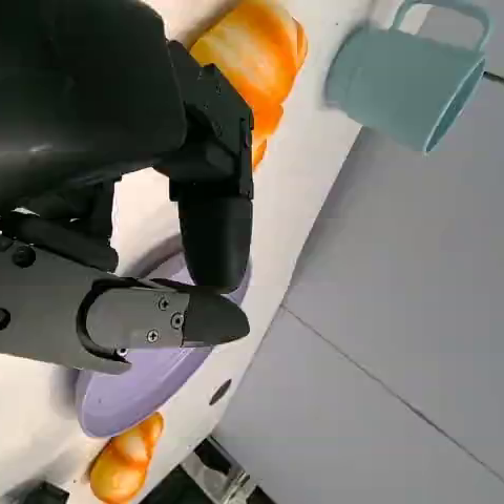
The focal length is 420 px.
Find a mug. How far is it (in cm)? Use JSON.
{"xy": [404, 84], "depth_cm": 29.5}
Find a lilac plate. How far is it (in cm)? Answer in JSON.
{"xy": [110, 401], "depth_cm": 36.0}
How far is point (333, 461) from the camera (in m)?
0.638
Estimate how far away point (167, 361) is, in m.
0.403
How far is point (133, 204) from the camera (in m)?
0.243
